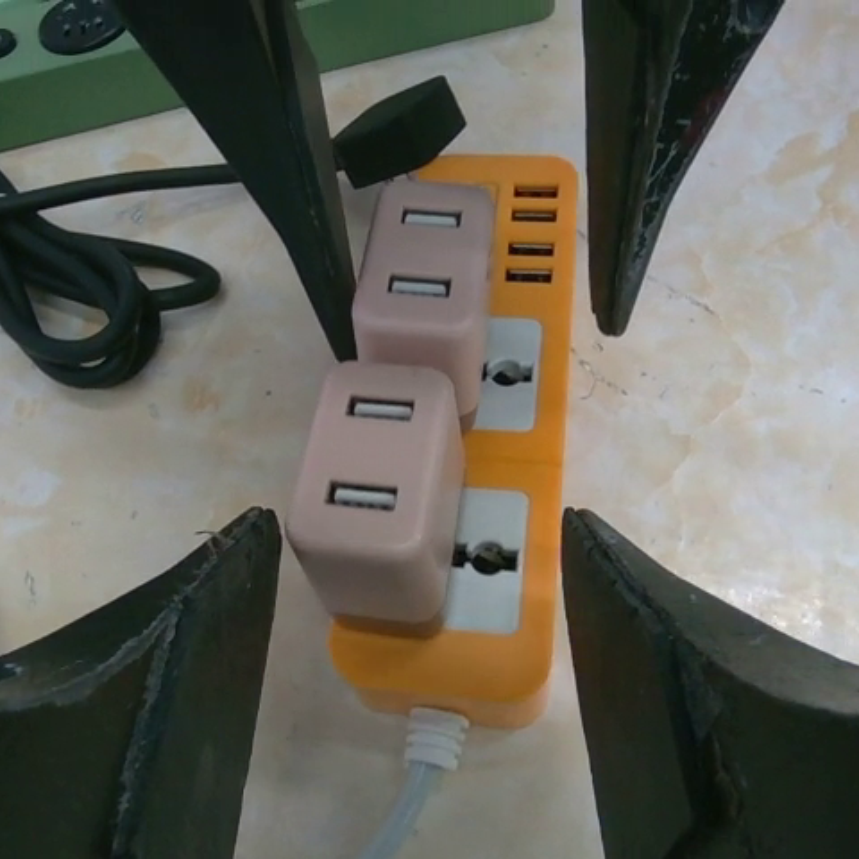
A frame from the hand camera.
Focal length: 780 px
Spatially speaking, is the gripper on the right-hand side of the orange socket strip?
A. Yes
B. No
B. No
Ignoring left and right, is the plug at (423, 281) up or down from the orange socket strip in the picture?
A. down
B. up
B. up
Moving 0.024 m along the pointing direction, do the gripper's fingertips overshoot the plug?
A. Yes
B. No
B. No
